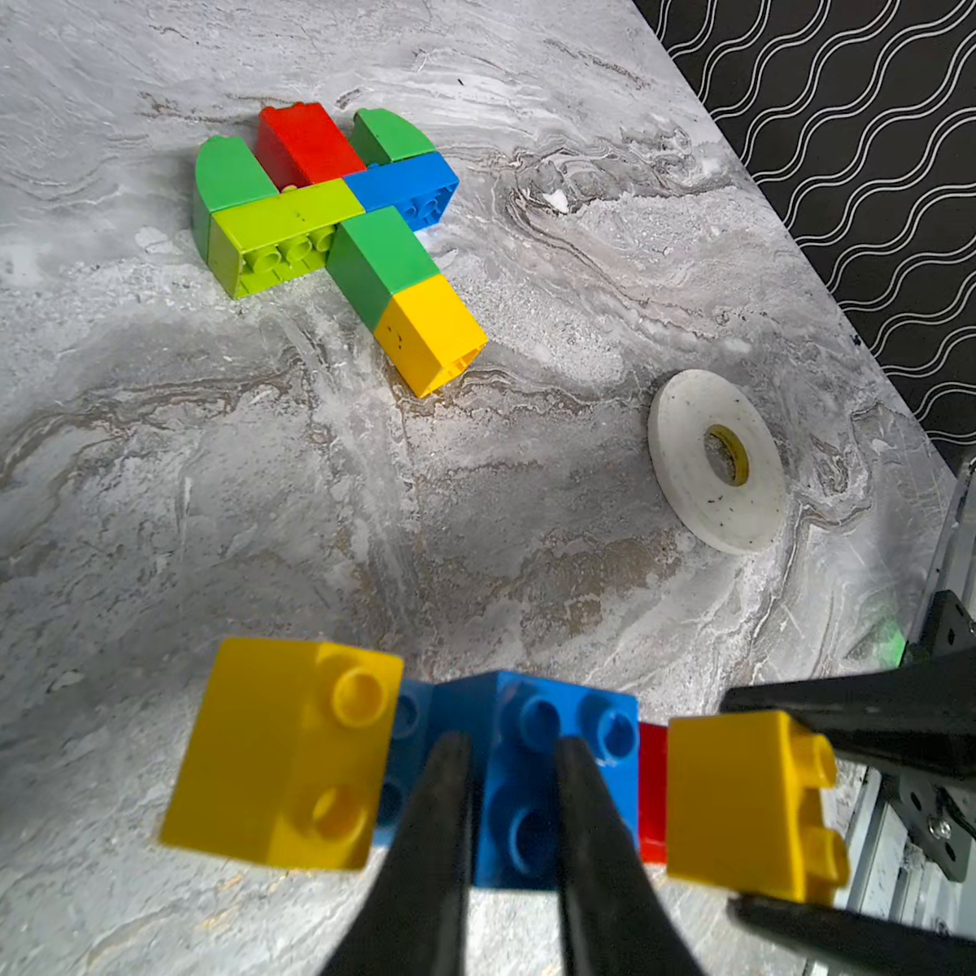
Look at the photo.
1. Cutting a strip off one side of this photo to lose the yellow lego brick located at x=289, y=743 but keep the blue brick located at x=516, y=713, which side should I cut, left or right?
left
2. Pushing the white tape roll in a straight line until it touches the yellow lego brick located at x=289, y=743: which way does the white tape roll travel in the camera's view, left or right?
left
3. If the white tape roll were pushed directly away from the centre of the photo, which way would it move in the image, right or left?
right
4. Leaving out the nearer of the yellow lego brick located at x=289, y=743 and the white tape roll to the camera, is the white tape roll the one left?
yes
